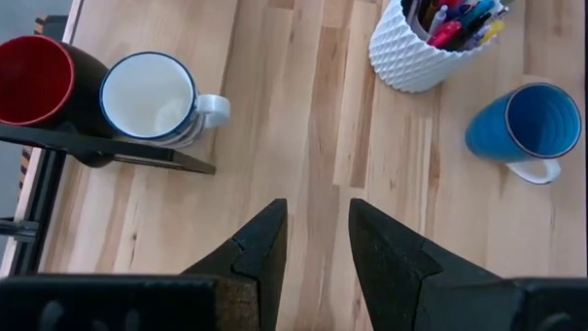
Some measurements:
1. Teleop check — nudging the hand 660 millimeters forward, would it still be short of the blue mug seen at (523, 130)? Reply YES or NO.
NO
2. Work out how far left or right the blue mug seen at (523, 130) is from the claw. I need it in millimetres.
293 to the right
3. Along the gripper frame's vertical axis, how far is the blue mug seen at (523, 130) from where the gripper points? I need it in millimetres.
51 down
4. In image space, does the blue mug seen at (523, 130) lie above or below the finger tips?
above
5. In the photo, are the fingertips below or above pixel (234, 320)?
above
